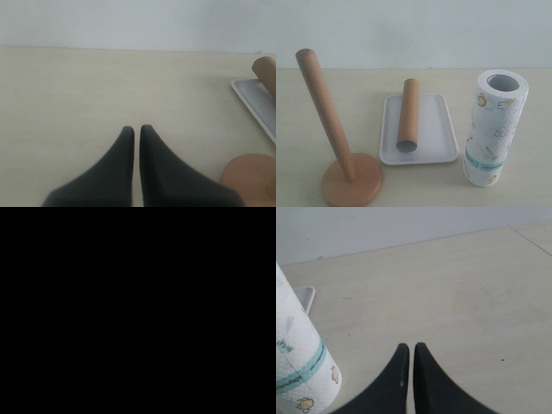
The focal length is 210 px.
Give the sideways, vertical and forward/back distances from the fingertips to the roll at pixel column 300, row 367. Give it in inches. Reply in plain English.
About 4.7 in to the left, 3.0 in down and 3.6 in forward.
